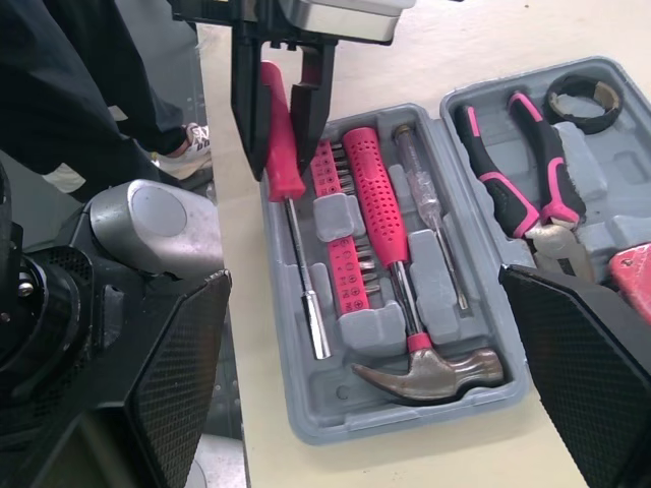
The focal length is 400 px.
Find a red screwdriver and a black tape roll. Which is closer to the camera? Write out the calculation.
Red screwdriver: at (286, 183), depth ≈ 21.4 cm
Black tape roll: at (575, 85), depth ≈ 27.0 cm
Compare the depths: 21.4 < 27.0
Closer: red screwdriver
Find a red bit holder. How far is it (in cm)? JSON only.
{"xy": [344, 263], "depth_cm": 23.6}
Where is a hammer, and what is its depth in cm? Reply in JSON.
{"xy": [434, 378], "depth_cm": 20.1}
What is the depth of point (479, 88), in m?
0.27
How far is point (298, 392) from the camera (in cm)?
21.0
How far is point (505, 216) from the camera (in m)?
0.23
